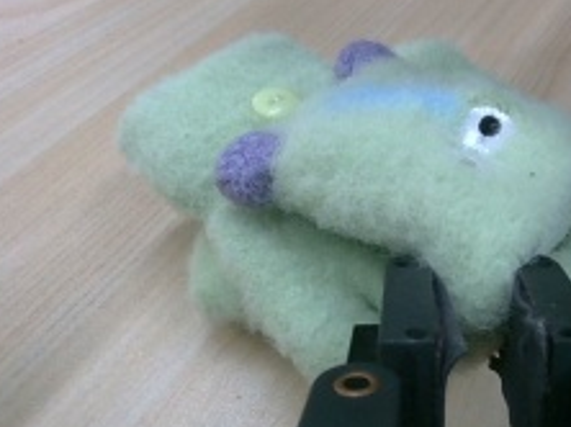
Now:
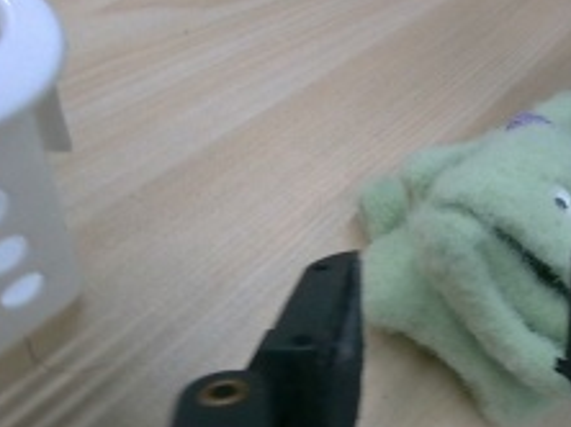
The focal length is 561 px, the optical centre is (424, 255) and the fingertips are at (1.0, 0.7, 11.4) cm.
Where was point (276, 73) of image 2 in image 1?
[123, 63]
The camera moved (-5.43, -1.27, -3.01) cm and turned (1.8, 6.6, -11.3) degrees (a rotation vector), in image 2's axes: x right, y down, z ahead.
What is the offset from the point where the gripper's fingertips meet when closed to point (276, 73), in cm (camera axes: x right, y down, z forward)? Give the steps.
Same point in image 1: (123, 63)
Lens distortion: small
With the camera's turn undone = (123, 63) rotated by (-1.8, -6.6, 11.3) degrees = (85, 6)
Shift in x = 85 - 276 = -191 px
Pixels from centre = 85 - 424 = -339 px
Depth = (focal length * move right - pixels from centre * move ahead) / shift = (561 * (-5.43) - (-339) * (-3.01)) / (-191) = (-3046.23 - 1020.39) / (-191) = -4066.62 / (-191) = 21.3 cm
Right of the camera = (x - centre x) * depth / focal length = (276 - 424) * 21.3 / 561 = -5.6 cm
Down from the camera = (y - centre y) * depth / focal length = (73 - 255) * 21.3 / 561 = -6.9 cm
From the fingertips = (right, down, depth) - fingertips = (-5.6, -6.9, 21.3) - (1.0, 0.7, 11.4) = (-6.6, -7.6, 9.9) cm
If I closed now, would that point be between the fingertips? no
